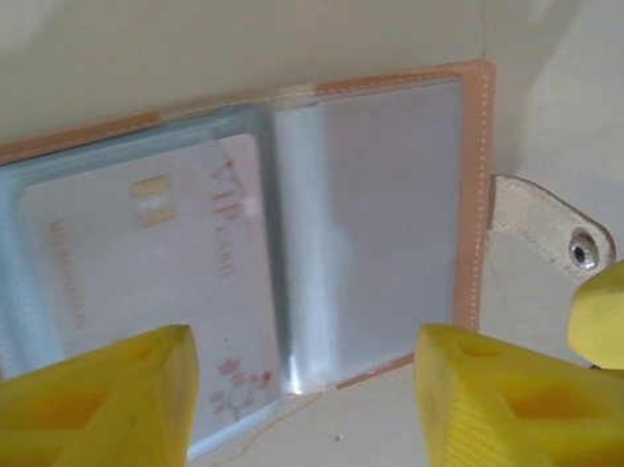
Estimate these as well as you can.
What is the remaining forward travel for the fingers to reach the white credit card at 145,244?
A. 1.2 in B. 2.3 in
A. 1.2 in
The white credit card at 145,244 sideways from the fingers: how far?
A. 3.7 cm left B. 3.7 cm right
A. 3.7 cm left
